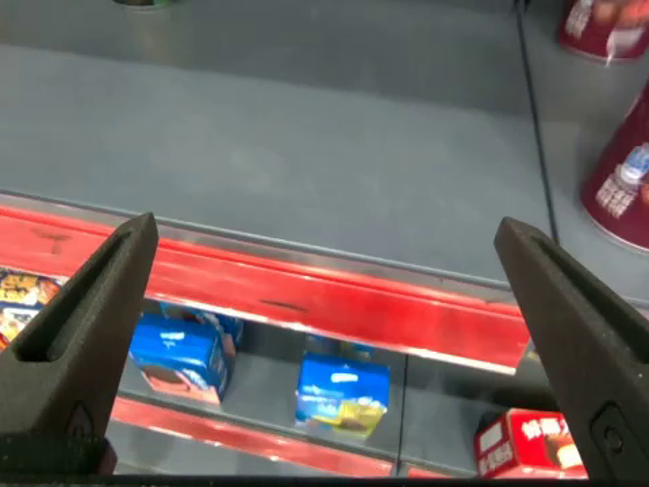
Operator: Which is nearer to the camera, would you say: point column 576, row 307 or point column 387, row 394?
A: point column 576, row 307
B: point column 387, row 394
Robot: A
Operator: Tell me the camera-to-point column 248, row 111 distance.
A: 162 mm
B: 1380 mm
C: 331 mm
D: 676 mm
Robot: C
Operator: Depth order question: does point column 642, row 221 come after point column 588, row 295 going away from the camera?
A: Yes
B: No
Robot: A
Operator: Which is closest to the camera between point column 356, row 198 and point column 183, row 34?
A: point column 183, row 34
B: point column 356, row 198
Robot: B
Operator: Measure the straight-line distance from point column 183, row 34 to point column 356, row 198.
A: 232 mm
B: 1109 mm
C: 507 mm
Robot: A
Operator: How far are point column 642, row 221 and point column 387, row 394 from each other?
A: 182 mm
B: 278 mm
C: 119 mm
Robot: B
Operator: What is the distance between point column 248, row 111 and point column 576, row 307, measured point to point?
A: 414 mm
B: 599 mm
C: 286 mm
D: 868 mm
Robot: C
